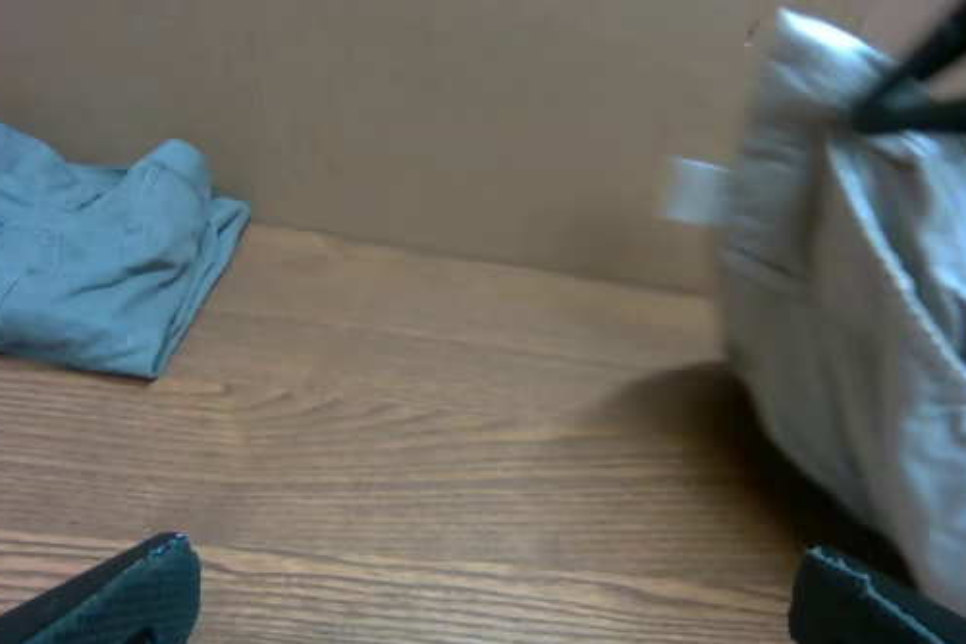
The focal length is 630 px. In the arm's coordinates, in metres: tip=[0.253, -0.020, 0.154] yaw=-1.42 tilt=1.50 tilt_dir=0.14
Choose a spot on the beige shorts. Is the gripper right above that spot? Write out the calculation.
Beige shorts: pixel (932, 403)
Going straight down, the gripper lands: below the picture
Error right in the picture ≈ 0.183 m
Error up in the picture ≈ 0.140 m
Picture right, in the arm's axes = (cos(yaw), sin(yaw)) = (cos(-1.42), sin(-1.42)) = (0.150, -0.989)
Picture up, in the arm's axes = (-sin(yaw), cos(yaw)) = (0.989, 0.150)
Move = error right × picture right + error up × picture up = 0.183 × (0.150, -0.989) + 0.140 × (0.989, 0.150) = (0.166, -0.160) m
Goal = tip + move = (0.253, -0.020) + (0.166, -0.160) = (0.419, -0.180) m
Distance to move = √(0.166² + (-0.160)²) = 0.231 m
Lined up (within 0.02 m)? 0.231 ≥ 0.02, so no
